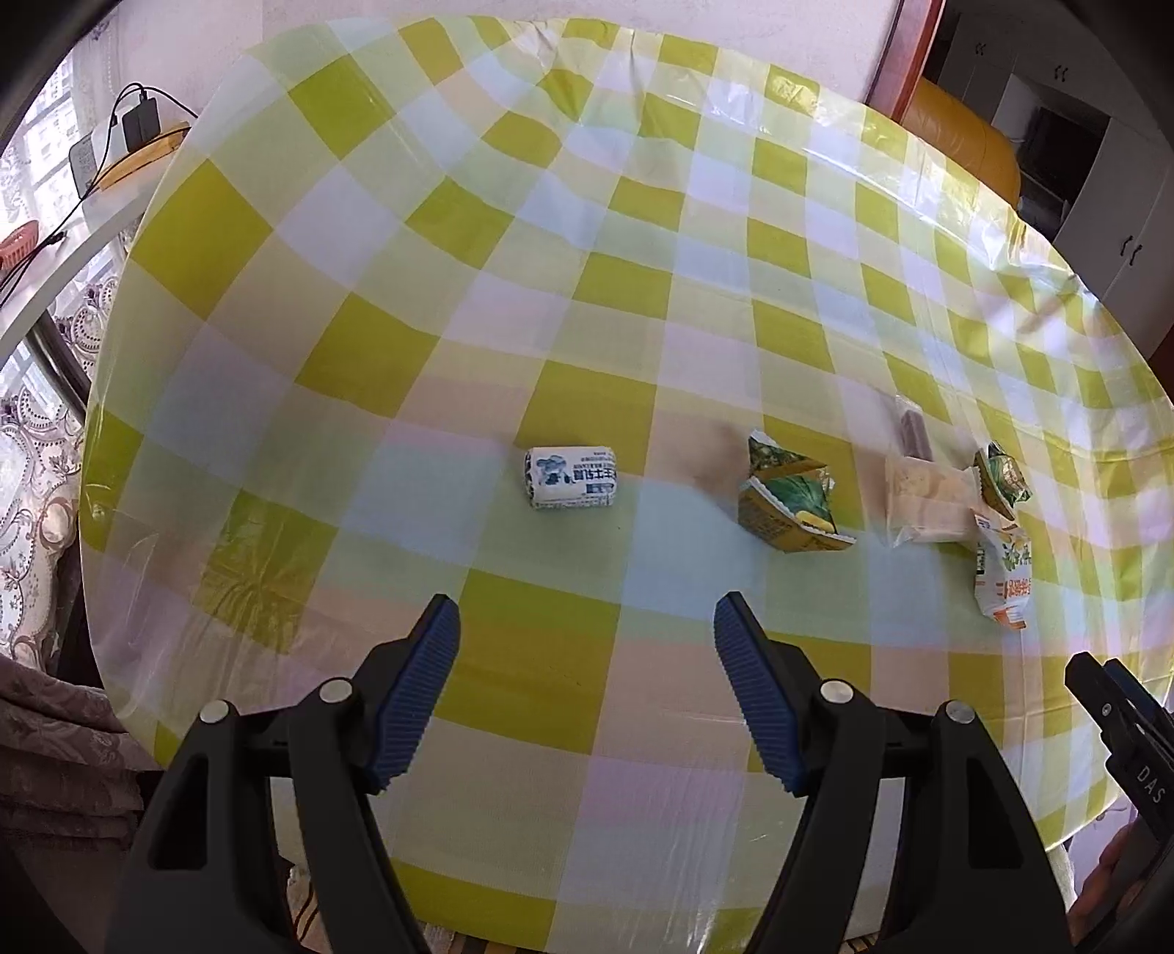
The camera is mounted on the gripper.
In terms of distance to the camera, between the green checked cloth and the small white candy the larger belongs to the green checked cloth.
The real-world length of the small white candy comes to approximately 3.4 cm.
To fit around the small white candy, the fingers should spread 2.3 cm.
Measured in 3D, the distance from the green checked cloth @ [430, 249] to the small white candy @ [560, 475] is 16.2 cm.
